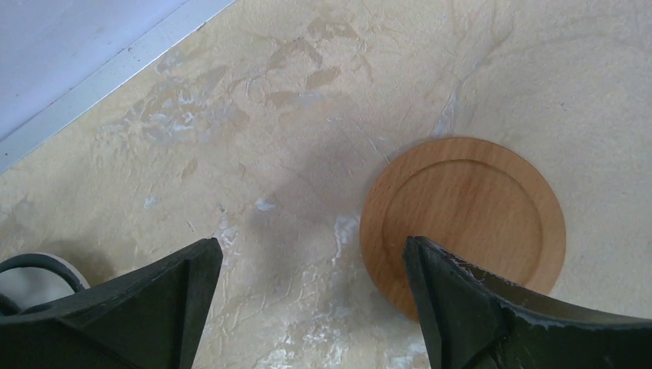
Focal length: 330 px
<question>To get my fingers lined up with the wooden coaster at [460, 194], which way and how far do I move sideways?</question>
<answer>6.8 centimeters to the right.</answer>
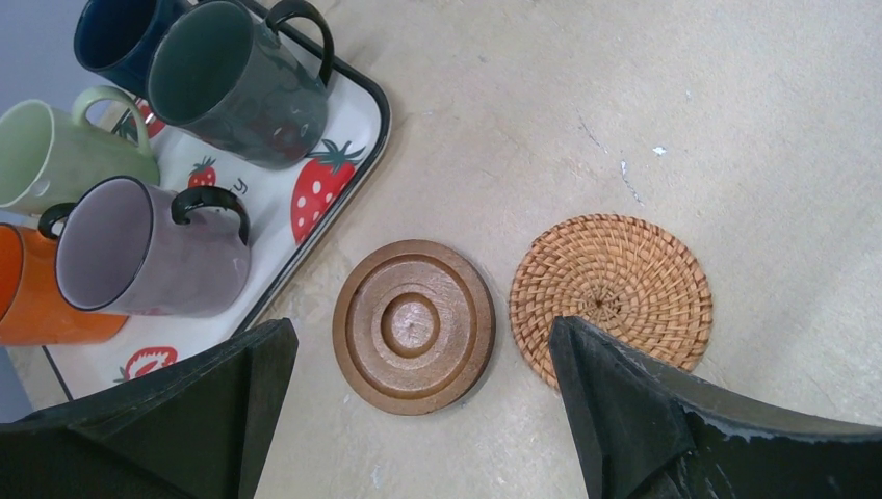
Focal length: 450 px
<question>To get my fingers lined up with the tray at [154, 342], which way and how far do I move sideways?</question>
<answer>23.2 centimeters to the left.</answer>
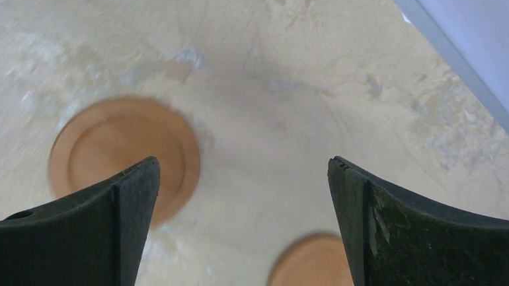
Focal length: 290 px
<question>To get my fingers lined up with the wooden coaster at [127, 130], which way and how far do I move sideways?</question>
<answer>7.4 centimeters to the left.</answer>
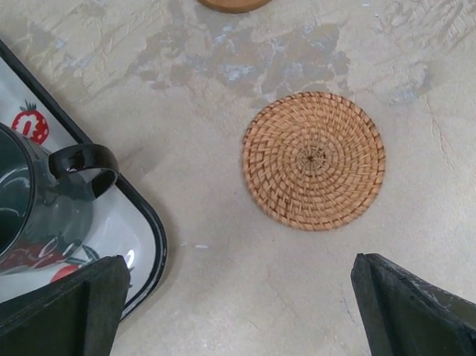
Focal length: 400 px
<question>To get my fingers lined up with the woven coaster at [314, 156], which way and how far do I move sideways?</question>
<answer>4.7 centimeters to the right.</answer>
